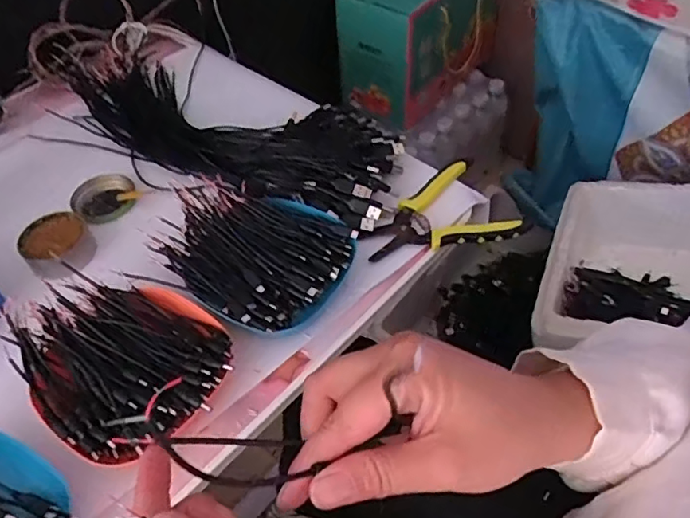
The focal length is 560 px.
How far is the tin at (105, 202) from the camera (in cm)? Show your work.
Edge pixels: (69, 200), (136, 200)
True size ≈ 7.3 cm
Size in the image = 136 − 69 = 67 px
Distance = focal length × true size / size in the image = 560 × 7.3 / 67 = 61.0 cm
